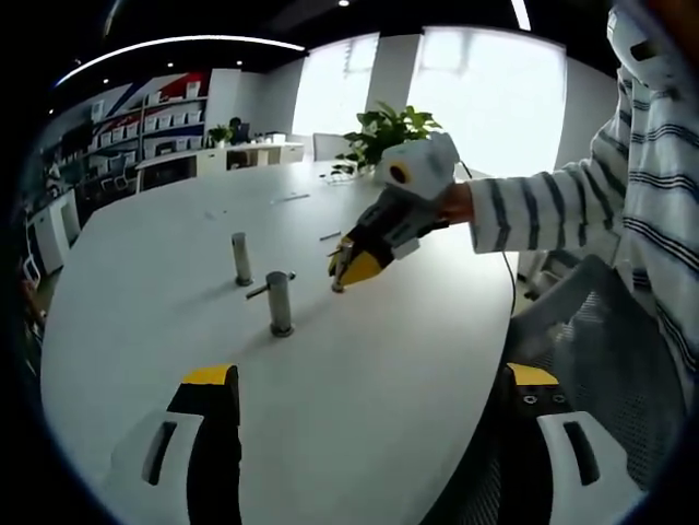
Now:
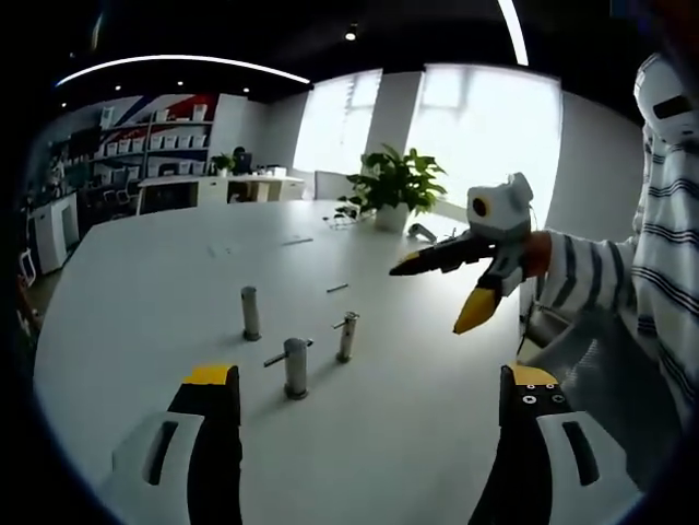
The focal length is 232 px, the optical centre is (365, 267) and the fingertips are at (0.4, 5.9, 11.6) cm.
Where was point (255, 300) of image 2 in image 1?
[245, 246]
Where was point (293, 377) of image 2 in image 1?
[277, 314]
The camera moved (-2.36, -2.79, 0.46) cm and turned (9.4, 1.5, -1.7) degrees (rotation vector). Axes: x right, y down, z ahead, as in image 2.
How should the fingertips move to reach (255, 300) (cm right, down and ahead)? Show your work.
Same point in image 1: (245, 246)
Lens distortion: too large to triangulate
Depth by eye ≈ 24.1 cm
Right of the camera ≈ -12.5 cm
Down from the camera ≈ 3.7 cm
From the fingertips = (right, down, depth) - fingertips = (-12.5, 3.7, 24.1) - (0.4, 5.9, 11.6) = (-12.9, -2.2, 12.5) cm
Between the fingers? no
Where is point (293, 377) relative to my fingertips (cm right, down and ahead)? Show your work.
Same point in image 1: (277, 314)
Lens distortion: too large to triangulate
Depth by eye ≈ 18.4 cm
Right of the camera ≈ -6.5 cm
Down from the camera ≈ 9.9 cm
From the fingertips = (right, down, depth) - fingertips = (-6.5, 9.9, 18.4) - (0.4, 5.9, 11.6) = (-6.9, 4.0, 6.8) cm
Between the fingers? no
